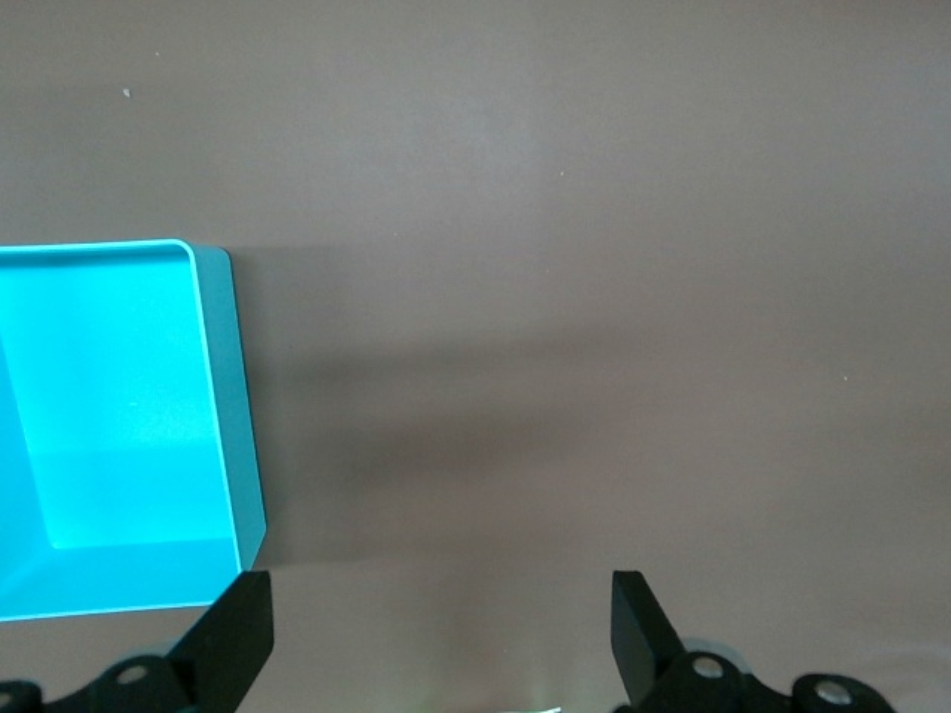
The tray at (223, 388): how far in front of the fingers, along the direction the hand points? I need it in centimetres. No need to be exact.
Estimated 34 centimetres.
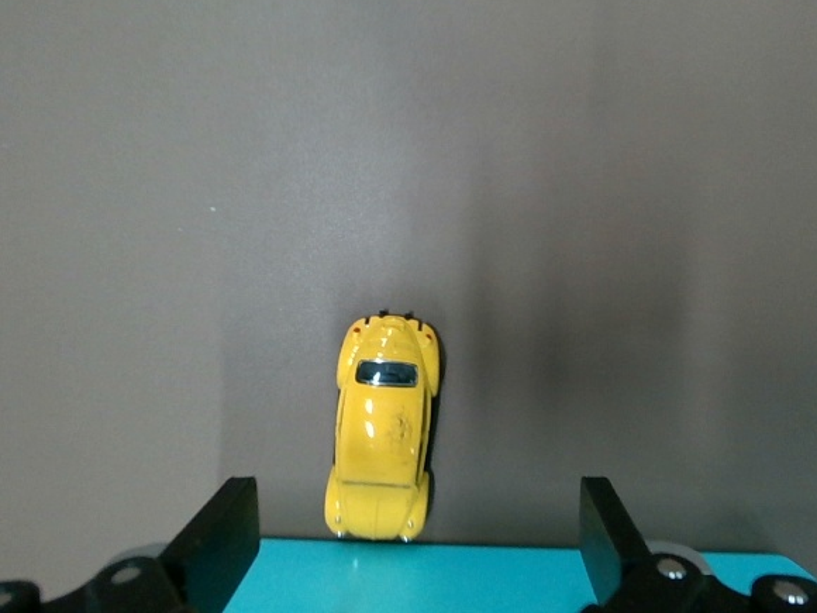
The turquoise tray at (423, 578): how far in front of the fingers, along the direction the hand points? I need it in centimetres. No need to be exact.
Estimated 7 centimetres.
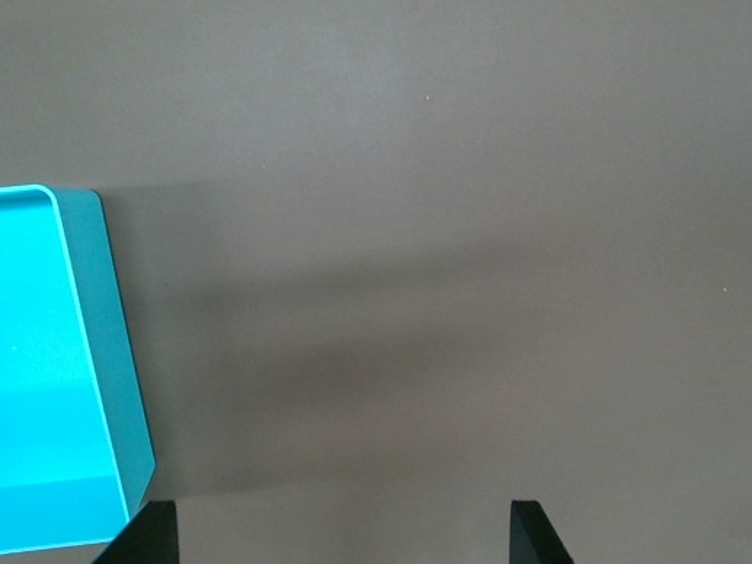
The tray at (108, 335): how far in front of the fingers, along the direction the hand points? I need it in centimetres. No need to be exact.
Estimated 35 centimetres.
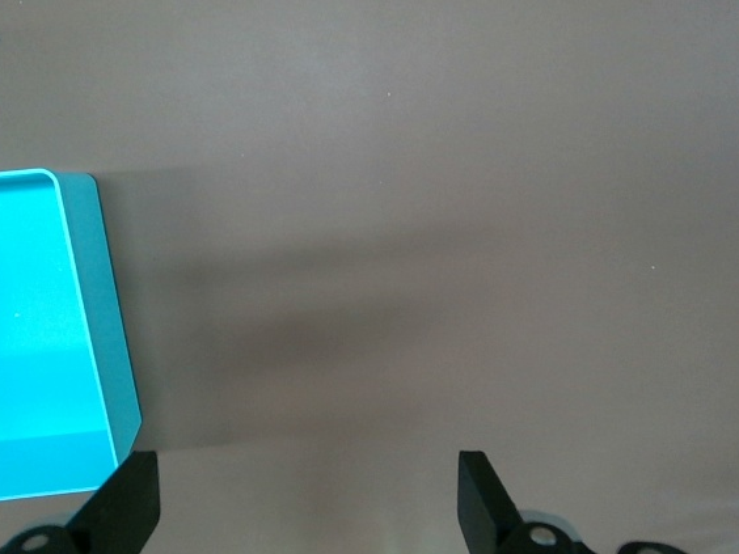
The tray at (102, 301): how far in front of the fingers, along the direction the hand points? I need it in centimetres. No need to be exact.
Estimated 36 centimetres.
